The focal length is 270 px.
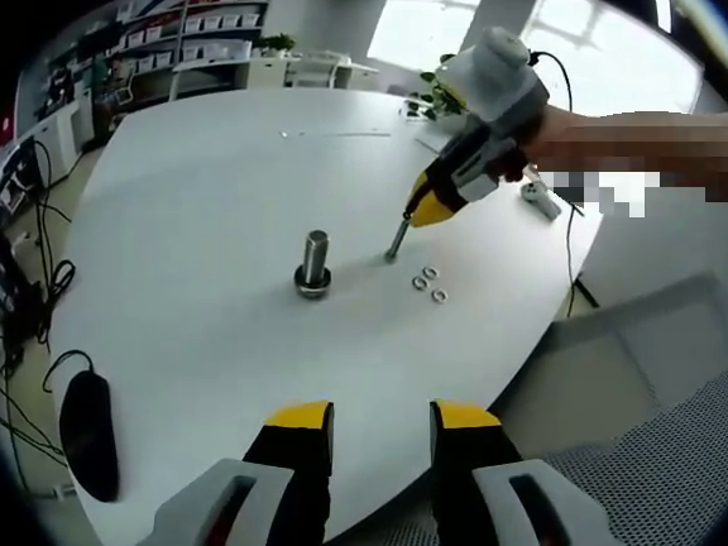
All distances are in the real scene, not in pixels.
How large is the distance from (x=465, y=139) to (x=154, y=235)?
0.370 m

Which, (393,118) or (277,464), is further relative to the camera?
(393,118)

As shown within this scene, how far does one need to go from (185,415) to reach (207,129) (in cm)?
60.6

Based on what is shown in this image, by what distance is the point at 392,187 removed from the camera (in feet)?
1.484

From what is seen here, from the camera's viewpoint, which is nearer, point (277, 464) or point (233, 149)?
point (277, 464)

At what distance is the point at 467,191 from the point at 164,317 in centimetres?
29.7

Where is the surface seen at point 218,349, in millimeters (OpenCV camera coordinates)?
(-126, 64, 198)

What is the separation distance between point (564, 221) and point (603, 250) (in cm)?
185.6

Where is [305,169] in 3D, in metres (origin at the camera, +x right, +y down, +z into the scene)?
(-0.101, -0.176, 0.427)

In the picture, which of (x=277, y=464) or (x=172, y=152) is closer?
(x=277, y=464)

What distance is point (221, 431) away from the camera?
0.155 metres

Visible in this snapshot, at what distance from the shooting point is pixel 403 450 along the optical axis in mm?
179

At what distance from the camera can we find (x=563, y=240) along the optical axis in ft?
1.816

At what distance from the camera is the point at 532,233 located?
0.510 meters

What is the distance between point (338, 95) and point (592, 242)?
3.707 ft

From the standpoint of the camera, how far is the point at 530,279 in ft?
1.254

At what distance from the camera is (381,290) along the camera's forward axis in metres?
0.288

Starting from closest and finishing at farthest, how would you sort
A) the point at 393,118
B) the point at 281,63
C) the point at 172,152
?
1. the point at 172,152
2. the point at 393,118
3. the point at 281,63

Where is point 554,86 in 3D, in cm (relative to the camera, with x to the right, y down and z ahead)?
(185.7, -191.3, 166.2)

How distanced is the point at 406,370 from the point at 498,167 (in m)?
0.193

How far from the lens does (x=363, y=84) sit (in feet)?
9.357

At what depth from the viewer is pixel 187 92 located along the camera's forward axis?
8.432 ft

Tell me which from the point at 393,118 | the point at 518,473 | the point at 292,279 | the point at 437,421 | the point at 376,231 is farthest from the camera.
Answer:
the point at 393,118
